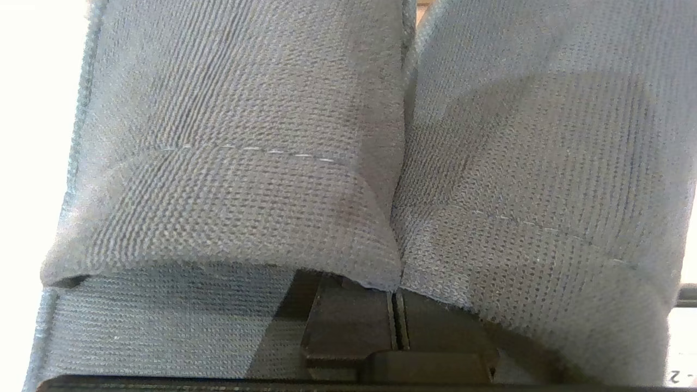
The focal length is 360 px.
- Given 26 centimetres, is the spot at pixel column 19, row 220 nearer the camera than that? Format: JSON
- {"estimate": false}
